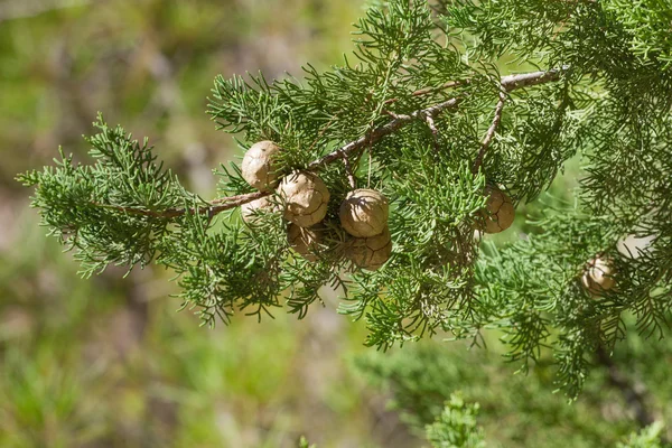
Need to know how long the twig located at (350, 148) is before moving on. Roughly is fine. 253 mm
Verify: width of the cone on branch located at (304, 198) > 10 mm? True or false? True
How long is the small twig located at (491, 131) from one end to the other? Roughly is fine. 43 mm
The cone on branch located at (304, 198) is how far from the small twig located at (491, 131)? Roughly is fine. 109 mm
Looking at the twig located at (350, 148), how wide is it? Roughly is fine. 5 mm
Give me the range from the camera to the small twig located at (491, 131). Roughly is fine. 559 mm
